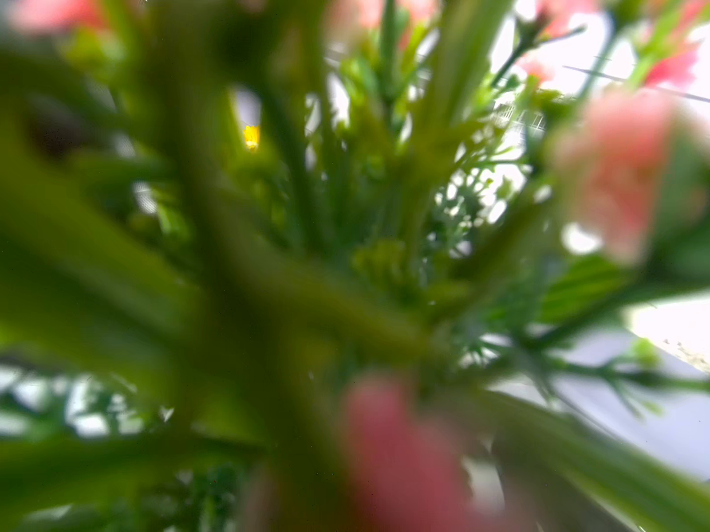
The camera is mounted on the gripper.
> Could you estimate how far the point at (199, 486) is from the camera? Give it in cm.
9.9 centimetres.
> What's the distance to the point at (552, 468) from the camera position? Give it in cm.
7.1 centimetres.
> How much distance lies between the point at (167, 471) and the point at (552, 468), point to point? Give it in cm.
9.6 centimetres.
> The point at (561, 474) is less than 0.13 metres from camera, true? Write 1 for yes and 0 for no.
1
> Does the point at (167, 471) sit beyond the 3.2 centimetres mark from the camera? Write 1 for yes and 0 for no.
1
